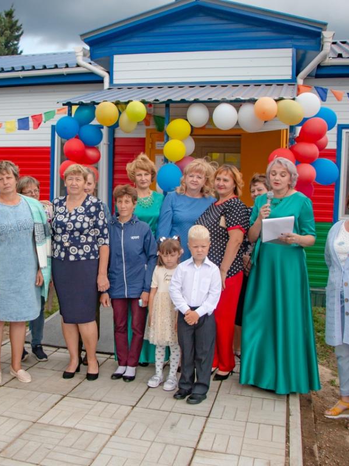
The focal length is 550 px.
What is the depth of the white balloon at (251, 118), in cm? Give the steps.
Edges: (250, 102), (250, 132)
True size ~ 33.6 cm
Apparent size = 132 - 102 = 30 px
Distance from the camera = focal length * true size / apparent size = 550 * 33.6 / 30 = 616.0 cm
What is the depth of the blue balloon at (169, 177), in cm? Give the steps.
Edges: (169, 162), (169, 192)
True size ~ 32.5 cm
Apparent size = 192 - 162 = 30 px
Distance from the camera = focal length * true size / apparent size = 550 * 32.5 / 30 = 595.8 cm
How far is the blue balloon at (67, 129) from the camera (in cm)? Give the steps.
Edges: (54, 126), (80, 126)
True size ~ 32.3 cm
Apparent size = 80 - 54 = 26 px
Distance from the camera = focal length * true size / apparent size = 550 * 32.3 / 26 = 683.3 cm
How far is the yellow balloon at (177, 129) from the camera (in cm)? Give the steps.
Edges: (165, 129), (191, 129)
True size ~ 30.4 cm
Apparent size = 191 - 165 = 26 px
Distance from the camera = focal length * true size / apparent size = 550 * 30.4 / 26 = 643.1 cm
